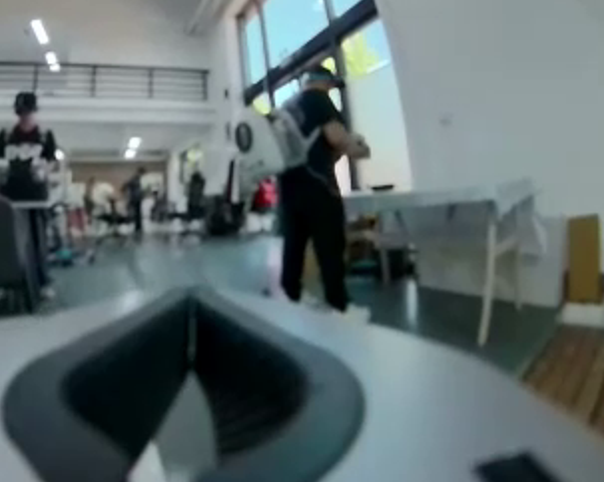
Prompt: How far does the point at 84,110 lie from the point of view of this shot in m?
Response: 4.18 m.

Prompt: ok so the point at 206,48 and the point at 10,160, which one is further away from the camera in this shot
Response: The point at 206,48.

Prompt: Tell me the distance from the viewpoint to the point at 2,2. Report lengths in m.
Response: 2.55 m.

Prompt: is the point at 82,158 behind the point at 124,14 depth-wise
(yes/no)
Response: Yes.

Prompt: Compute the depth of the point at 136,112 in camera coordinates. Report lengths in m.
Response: 4.79 m.

